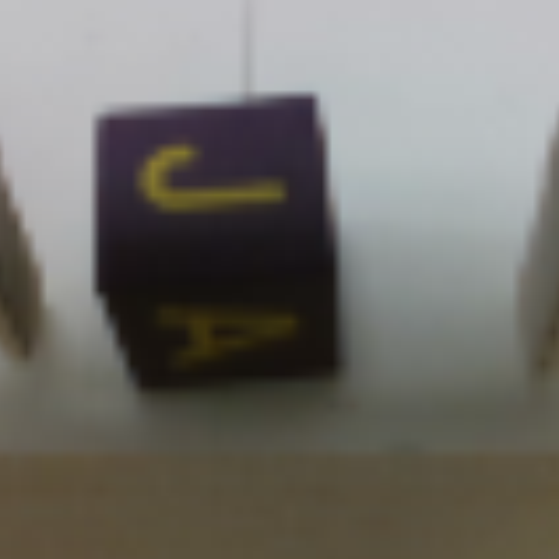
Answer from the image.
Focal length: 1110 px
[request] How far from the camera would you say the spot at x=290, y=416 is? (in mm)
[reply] Around 186 millimetres.
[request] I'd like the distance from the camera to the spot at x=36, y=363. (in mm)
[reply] Around 195 millimetres.
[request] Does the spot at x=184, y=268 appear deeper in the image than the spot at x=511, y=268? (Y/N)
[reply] N.
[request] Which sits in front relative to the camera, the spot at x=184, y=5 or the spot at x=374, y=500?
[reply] The spot at x=374, y=500.
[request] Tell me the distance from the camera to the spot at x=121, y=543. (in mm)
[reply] Around 106 millimetres.
